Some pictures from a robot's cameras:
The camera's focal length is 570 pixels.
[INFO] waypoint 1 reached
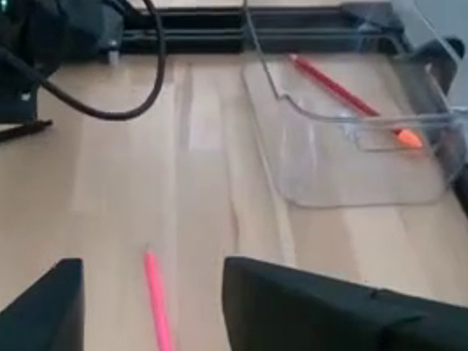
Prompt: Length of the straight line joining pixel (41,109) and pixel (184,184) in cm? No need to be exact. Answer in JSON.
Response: {"result_cm": 19}

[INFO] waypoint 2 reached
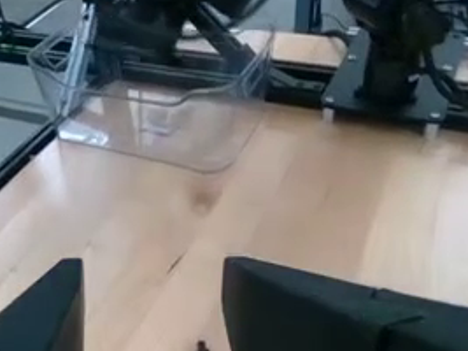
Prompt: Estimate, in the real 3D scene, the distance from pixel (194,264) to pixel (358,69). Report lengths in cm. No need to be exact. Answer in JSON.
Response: {"result_cm": 35}

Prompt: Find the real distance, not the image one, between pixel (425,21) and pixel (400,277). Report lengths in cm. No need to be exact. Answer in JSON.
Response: {"result_cm": 26}

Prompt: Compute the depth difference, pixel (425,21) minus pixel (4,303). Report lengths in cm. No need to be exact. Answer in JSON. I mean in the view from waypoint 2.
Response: {"result_cm": 14}

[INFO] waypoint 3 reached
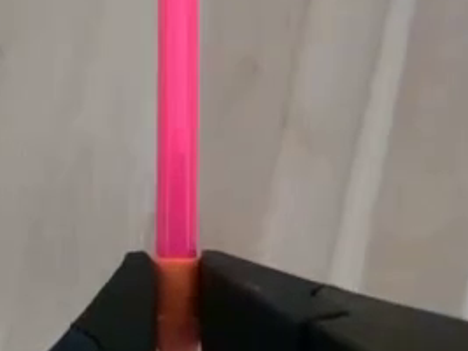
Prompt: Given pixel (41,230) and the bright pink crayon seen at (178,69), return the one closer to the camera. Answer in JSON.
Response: {"result": "bright pink crayon seen at (178,69)"}

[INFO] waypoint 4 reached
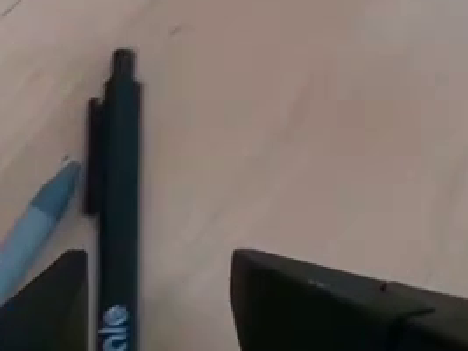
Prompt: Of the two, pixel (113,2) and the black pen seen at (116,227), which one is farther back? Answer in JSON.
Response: {"result": "pixel (113,2)"}

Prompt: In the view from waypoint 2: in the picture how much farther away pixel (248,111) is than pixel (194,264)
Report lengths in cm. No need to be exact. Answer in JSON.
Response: {"result_cm": 13}

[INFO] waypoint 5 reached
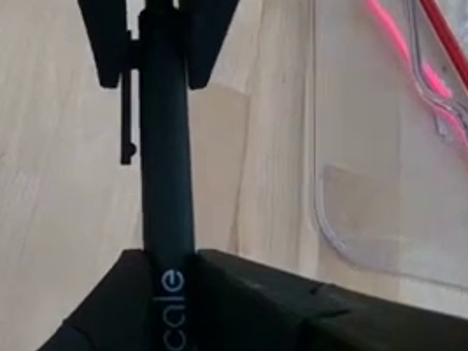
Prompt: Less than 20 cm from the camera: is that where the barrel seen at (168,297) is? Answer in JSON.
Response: {"result": true}

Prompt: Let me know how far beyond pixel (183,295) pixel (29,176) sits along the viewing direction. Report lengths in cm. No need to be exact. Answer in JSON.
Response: {"result_cm": 14}

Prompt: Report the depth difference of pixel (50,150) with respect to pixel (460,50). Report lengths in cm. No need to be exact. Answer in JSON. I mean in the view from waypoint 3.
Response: {"result_cm": -5}

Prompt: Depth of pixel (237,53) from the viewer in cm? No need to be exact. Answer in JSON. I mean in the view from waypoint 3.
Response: {"result_cm": 25}

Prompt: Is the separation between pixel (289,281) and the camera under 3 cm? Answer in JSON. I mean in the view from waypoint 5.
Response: {"result": false}

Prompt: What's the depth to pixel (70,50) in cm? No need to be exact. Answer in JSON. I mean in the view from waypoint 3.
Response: {"result_cm": 23}

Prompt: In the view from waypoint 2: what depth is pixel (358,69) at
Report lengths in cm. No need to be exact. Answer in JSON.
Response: {"result_cm": 73}

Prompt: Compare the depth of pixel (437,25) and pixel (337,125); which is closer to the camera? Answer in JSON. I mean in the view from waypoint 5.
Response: {"result": "pixel (337,125)"}

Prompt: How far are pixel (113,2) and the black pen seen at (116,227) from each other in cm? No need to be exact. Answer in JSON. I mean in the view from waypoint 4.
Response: {"result_cm": 6}

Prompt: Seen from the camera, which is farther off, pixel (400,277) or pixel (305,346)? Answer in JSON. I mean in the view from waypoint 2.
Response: {"result": "pixel (400,277)"}

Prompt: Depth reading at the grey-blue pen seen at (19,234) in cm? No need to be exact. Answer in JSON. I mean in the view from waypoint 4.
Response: {"result_cm": 13}

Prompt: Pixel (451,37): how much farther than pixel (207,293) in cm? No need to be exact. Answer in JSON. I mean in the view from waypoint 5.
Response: {"result_cm": 30}

